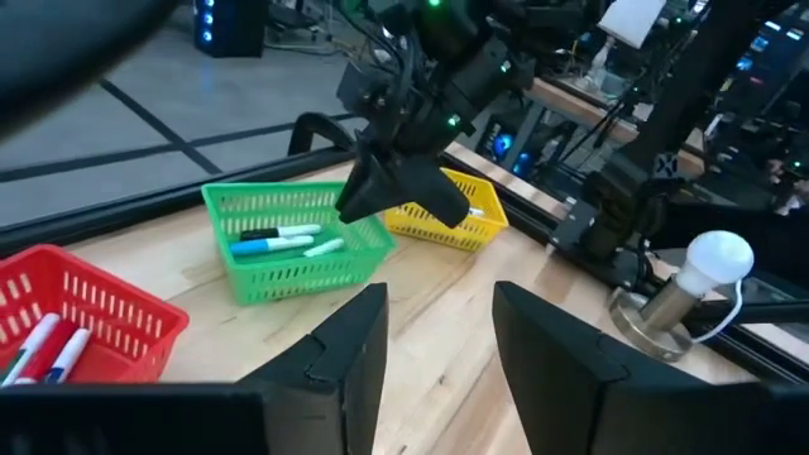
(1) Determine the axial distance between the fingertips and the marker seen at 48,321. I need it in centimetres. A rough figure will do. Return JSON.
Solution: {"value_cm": 13}
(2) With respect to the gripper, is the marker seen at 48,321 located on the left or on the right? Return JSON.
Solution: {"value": "left"}
